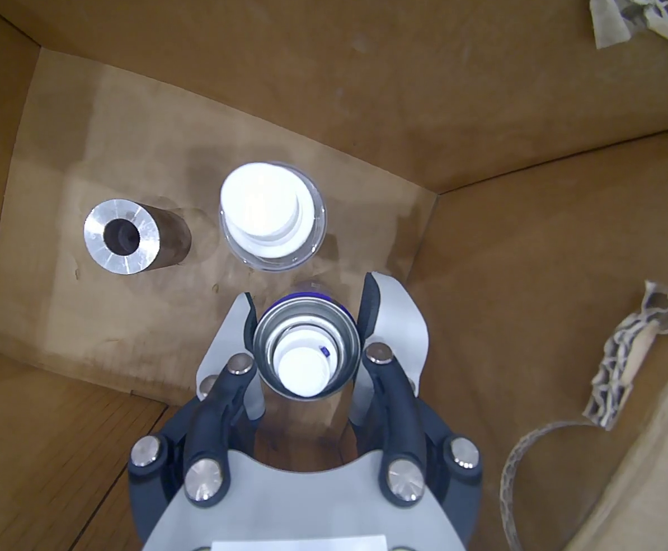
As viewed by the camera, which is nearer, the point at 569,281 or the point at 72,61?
the point at 569,281

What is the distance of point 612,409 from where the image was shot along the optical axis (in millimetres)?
70

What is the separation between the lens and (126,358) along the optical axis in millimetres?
188

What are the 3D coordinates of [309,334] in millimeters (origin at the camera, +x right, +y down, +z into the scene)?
(-10, 23, 101)

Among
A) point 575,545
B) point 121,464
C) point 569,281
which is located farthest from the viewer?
point 121,464

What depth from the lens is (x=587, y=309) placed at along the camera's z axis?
91 millimetres

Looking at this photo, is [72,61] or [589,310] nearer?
[589,310]

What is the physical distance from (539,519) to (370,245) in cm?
16.1

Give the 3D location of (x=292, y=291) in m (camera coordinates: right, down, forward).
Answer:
(-0.031, 0.014, 0.199)

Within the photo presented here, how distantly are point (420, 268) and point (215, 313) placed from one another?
0.153 m

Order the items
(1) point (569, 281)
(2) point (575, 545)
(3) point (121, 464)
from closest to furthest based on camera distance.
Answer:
(2) point (575, 545) → (1) point (569, 281) → (3) point (121, 464)

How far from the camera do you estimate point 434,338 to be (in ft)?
0.535

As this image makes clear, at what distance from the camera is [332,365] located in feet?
0.325

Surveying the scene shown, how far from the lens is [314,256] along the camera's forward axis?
197 mm

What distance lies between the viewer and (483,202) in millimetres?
157

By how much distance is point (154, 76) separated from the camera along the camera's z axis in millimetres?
159

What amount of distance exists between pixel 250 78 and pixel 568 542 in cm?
21.9

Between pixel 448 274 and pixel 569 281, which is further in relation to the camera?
pixel 448 274

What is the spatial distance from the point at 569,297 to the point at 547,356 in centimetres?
2.3

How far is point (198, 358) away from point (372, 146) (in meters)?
0.191

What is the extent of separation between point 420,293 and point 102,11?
22.7 centimetres

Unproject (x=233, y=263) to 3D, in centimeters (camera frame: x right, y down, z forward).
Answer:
(-7.2, -0.6, 18.9)

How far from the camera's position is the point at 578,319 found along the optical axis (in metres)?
0.093
